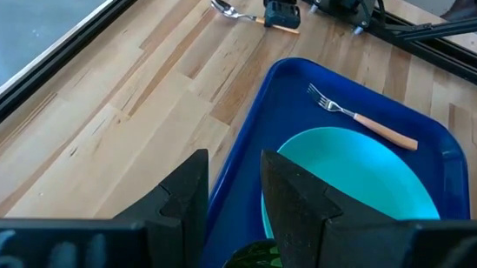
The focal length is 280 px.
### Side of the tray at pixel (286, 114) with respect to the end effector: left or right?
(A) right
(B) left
A

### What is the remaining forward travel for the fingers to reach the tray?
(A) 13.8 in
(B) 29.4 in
A

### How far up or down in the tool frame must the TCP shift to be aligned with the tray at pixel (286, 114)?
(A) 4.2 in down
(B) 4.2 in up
A

